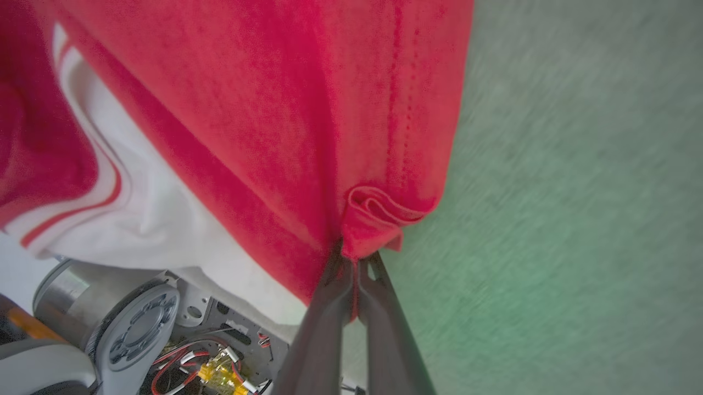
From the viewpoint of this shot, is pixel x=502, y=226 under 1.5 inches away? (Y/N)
N
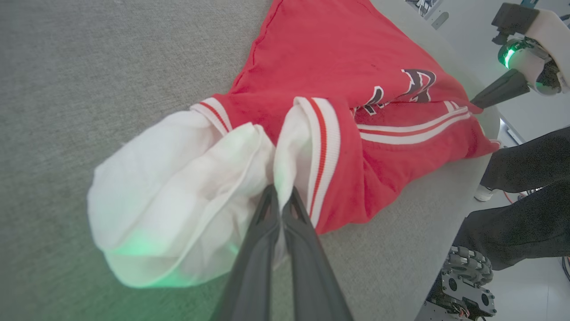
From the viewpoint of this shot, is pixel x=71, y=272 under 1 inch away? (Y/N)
N
